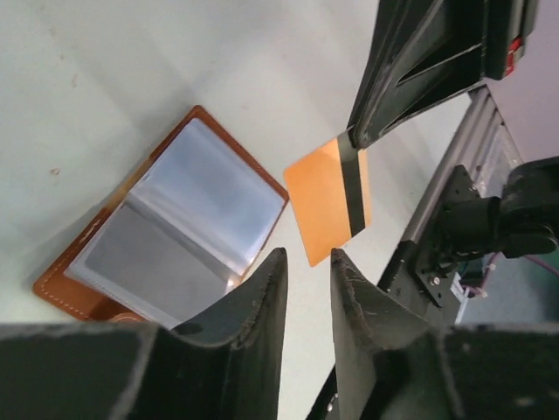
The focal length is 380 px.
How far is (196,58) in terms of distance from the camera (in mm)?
289

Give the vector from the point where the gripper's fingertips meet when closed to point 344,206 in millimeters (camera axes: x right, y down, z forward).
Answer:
(27, -20, 69)

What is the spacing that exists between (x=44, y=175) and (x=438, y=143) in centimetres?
44.2

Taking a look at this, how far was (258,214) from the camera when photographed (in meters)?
0.285

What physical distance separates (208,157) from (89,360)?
244mm

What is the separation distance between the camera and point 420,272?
398 millimetres

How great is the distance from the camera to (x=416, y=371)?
0.037 meters

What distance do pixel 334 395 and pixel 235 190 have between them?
0.191m

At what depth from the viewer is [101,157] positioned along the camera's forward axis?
0.239 metres

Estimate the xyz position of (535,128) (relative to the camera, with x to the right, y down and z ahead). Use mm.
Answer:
(444, -142, 611)

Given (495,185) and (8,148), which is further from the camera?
(495,185)

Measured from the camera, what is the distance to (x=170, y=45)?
10.97 inches

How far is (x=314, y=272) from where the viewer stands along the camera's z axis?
1.059ft

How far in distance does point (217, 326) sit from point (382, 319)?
3.3 centimetres

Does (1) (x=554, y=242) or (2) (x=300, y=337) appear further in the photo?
(1) (x=554, y=242)

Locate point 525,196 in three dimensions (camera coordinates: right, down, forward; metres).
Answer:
(0.244, -0.013, 0.350)

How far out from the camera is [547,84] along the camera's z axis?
0.557m

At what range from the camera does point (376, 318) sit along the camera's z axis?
0.078 metres

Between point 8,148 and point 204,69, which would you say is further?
point 204,69

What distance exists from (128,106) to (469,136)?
481 millimetres

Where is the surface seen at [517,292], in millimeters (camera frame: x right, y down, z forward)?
(370, 129, 550)

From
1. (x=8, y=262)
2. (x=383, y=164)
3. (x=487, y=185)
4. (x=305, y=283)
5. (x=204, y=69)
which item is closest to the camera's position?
(x=8, y=262)

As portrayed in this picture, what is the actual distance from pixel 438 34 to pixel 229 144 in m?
0.164

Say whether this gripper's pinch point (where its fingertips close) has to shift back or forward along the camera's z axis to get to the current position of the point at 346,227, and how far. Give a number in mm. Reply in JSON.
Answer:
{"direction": "forward", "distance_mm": 78}

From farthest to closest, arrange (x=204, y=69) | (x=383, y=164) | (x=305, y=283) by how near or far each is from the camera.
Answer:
1. (x=383, y=164)
2. (x=305, y=283)
3. (x=204, y=69)

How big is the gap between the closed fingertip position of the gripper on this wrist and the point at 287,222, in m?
0.166

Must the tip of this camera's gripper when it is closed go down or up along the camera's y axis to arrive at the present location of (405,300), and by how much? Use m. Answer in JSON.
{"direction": "down", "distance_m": 0.078}
